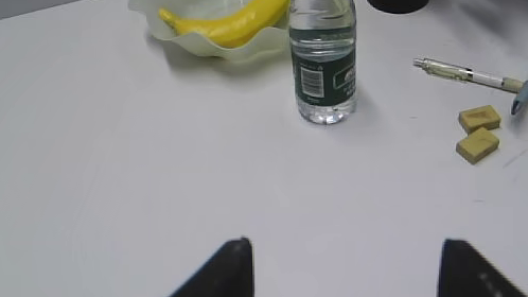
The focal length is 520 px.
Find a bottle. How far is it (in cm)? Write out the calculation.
Location: (322, 22)
Edge pixels: (289, 27), (355, 27)
Size in pixels = 355 - 289 = 66 px
Actual size ≈ 5.4 cm
Distance from the camera = focal length × actual size / size in pixels = 520 × 5.4 / 66 = 42.5 cm
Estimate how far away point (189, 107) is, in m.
0.51
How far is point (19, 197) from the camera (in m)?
0.44
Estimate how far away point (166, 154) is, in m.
0.47
